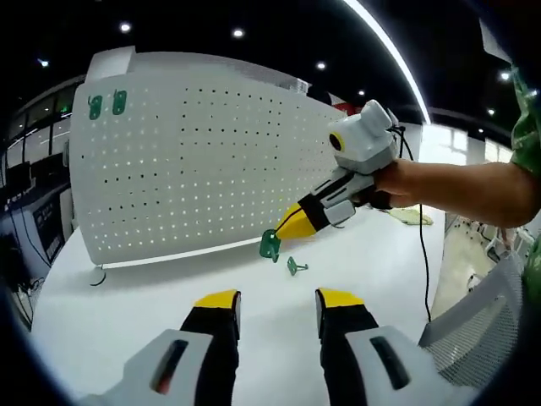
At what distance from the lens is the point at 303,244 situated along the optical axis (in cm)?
44.5

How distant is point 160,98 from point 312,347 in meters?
0.447

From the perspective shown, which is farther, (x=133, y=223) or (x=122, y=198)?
(x=133, y=223)

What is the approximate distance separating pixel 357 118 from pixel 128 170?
1.163 feet

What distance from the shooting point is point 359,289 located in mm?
284

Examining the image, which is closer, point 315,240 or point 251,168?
point 251,168

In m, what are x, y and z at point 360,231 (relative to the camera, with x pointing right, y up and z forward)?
(0.282, -0.080, 0.538)

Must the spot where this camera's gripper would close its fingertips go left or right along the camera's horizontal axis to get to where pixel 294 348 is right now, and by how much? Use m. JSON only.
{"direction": "right", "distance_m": 0.028}

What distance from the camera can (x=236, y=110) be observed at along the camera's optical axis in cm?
30.8

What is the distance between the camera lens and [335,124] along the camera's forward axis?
179 mm

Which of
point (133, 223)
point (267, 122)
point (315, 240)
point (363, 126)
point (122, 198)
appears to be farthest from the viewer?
point (315, 240)

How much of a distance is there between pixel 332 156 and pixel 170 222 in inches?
18.34

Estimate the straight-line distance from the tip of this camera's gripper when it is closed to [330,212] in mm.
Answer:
99

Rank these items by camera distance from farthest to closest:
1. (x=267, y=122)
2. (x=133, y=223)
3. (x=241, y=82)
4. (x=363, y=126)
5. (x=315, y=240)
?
(x=315, y=240)
(x=267, y=122)
(x=241, y=82)
(x=133, y=223)
(x=363, y=126)

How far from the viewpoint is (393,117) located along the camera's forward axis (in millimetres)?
1559

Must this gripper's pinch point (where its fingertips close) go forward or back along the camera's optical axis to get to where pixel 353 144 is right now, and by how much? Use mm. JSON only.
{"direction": "forward", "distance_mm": 47}

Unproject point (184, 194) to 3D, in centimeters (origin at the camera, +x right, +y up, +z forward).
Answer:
(-17.0, 2.3, 30.6)

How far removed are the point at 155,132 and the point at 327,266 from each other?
424mm

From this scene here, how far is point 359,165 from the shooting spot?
17.9 cm

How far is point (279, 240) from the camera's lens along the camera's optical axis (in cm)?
22.1

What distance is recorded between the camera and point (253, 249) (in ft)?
1.317

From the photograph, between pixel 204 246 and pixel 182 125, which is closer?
pixel 182 125

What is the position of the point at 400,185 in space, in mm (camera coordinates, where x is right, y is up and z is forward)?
(153, 26, 178)

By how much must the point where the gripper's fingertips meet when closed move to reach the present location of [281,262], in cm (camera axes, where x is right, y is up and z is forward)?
(1.6, -6.6, 23.9)

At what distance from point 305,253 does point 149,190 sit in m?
0.357

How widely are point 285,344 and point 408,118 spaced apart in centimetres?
611.8

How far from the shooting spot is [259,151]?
14.44 inches
